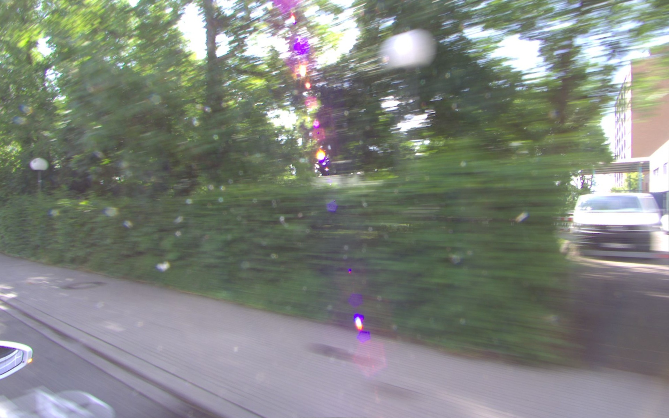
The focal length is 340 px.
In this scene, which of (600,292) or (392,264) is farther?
(600,292)

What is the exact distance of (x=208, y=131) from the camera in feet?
22.9

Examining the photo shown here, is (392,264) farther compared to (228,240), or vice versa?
(228,240)

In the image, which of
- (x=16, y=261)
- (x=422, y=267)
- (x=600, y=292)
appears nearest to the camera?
(x=422, y=267)

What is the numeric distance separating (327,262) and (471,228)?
6.73ft

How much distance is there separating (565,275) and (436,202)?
1.40 m

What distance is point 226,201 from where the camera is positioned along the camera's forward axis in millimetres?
6022

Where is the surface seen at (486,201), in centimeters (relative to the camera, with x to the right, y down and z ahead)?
(158, -14, 356)

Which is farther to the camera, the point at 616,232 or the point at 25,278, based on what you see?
the point at 616,232

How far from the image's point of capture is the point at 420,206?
158 inches

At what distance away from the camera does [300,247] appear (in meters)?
5.25

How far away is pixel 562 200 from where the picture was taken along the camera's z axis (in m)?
3.39

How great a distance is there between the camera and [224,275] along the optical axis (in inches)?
250

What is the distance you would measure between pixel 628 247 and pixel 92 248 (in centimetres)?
1504

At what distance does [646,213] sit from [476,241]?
9.75 metres

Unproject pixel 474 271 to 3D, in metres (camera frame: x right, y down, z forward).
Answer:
(1.53, 0.59, 3.74)

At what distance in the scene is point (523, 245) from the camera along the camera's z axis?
335 centimetres

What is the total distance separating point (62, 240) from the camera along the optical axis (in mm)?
10307

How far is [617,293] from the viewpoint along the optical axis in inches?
230

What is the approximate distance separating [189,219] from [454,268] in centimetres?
533

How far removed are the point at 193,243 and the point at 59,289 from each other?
302 cm

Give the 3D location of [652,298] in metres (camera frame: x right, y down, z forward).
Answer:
(5.05, 1.27, 5.45)

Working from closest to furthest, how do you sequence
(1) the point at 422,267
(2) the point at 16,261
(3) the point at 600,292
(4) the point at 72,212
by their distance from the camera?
(1) the point at 422,267, (3) the point at 600,292, (4) the point at 72,212, (2) the point at 16,261
